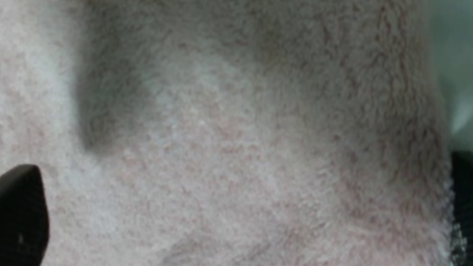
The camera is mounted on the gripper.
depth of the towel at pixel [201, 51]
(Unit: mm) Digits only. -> 112
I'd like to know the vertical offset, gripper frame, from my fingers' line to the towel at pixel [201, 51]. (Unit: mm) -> up by 38
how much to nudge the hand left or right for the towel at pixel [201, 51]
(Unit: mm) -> left by 9
